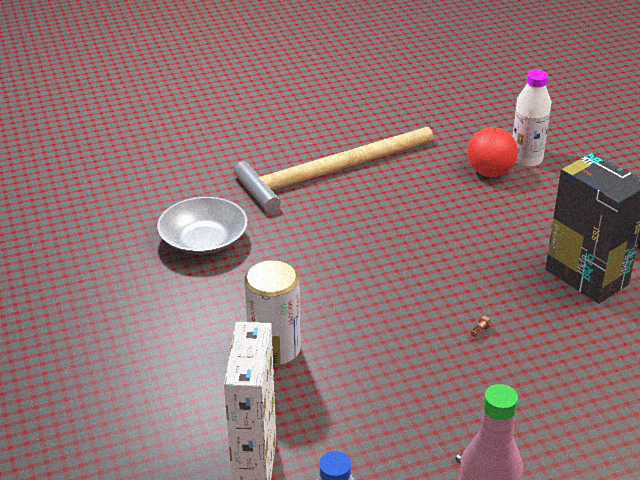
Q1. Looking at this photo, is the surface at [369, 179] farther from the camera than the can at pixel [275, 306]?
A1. Yes

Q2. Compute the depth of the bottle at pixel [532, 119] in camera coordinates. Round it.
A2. 1.7 m or so.

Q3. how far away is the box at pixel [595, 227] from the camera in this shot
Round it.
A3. It's roughly 1.4 m from the lens.

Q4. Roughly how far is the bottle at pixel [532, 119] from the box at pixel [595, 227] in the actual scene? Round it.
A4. I get 0.3 m.

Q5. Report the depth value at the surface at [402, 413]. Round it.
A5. It's roughly 1.3 m from the lens.

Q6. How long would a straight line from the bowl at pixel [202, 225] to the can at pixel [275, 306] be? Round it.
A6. They're about 0.3 m apart.

